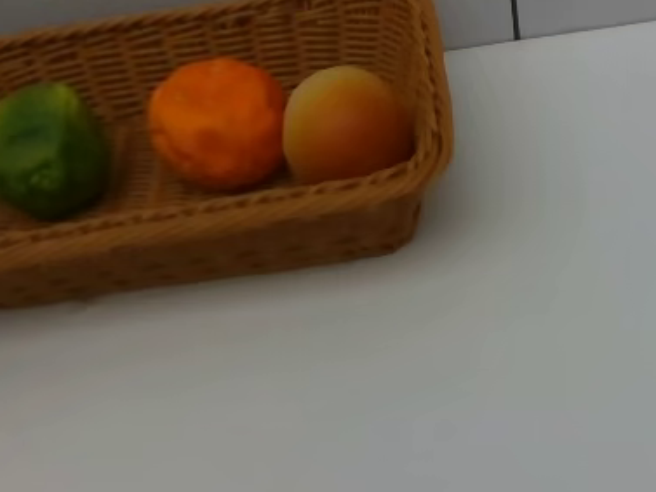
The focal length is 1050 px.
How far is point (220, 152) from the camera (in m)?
0.55
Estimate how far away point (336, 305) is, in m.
0.54
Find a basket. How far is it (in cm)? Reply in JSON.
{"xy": [157, 232], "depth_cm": 48.9}
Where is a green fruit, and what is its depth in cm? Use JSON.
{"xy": [42, 141], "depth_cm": 54.6}
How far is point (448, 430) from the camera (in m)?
0.47
